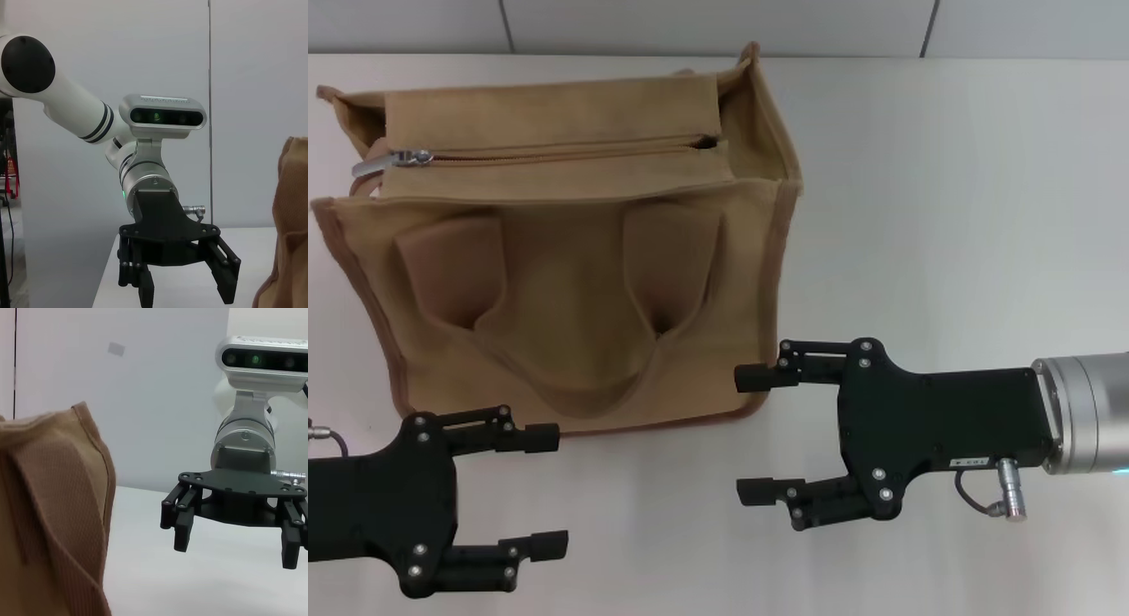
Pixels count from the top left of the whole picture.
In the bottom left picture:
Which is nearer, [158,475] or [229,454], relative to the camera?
[229,454]

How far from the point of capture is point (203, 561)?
26.14 inches

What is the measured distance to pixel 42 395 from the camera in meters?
0.923

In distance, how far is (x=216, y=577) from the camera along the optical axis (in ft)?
2.045

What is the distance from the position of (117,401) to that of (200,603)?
0.473 meters

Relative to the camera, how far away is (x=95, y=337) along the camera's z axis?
88.6 centimetres

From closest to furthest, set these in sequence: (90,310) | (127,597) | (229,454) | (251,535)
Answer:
(229,454)
(127,597)
(251,535)
(90,310)

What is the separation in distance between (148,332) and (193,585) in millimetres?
486

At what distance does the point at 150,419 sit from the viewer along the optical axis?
2.996 ft

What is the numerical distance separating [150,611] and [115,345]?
0.528 metres

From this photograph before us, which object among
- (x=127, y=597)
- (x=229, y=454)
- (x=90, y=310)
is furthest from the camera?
(x=90, y=310)

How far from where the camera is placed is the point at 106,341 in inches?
34.88

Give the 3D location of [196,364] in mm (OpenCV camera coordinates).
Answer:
(81, -183, 876)

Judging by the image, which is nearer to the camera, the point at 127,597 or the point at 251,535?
the point at 127,597

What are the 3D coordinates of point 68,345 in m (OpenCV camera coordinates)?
(-0.162, -0.221, 0.896)

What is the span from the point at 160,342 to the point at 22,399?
29.3cm

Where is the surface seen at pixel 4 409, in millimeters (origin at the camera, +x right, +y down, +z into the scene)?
(-285, -102, 905)

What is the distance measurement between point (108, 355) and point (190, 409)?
18.7cm

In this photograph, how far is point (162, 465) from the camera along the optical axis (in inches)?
36.81

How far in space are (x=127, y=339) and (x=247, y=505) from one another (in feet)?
1.951

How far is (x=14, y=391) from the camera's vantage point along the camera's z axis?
0.927 metres

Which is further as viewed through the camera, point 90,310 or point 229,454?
point 90,310

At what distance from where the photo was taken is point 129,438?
3.044 ft
